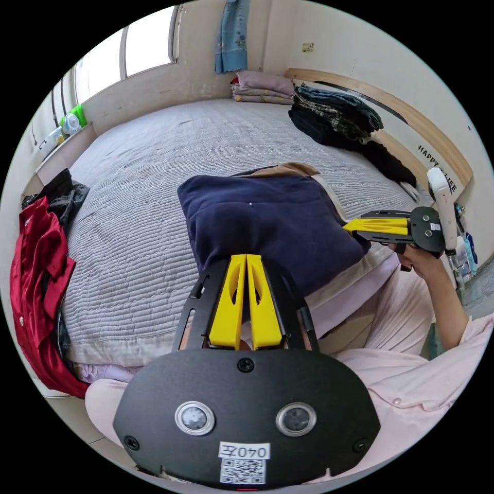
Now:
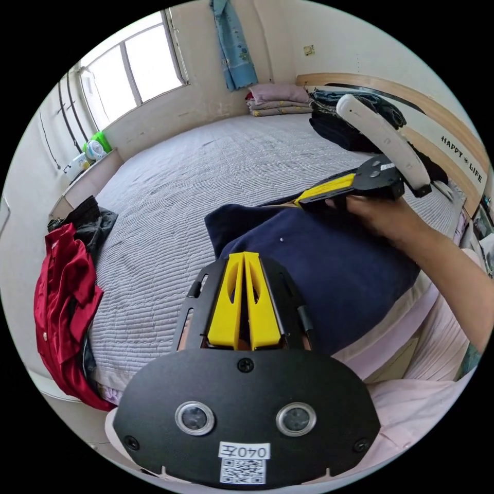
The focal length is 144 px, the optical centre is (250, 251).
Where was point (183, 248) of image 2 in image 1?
[156, 215]
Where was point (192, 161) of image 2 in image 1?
[168, 138]
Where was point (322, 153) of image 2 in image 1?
[294, 143]
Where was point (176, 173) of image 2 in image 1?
[151, 148]
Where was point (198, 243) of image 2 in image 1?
[171, 211]
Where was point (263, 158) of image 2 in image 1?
[237, 141]
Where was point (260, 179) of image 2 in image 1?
[232, 159]
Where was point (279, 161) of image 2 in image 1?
[252, 145]
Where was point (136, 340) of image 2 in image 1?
[109, 304]
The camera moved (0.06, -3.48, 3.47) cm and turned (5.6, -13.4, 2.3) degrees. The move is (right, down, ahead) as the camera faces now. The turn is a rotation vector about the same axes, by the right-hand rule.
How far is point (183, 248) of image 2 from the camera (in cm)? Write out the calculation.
Same point in image 1: (156, 215)
Lens distortion: too large to triangulate
Estimated depth ≈ 26.4 cm
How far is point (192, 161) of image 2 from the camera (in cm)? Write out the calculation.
Same point in image 1: (168, 138)
Lens distortion: too large to triangulate
Estimated depth ≈ 55.5 cm
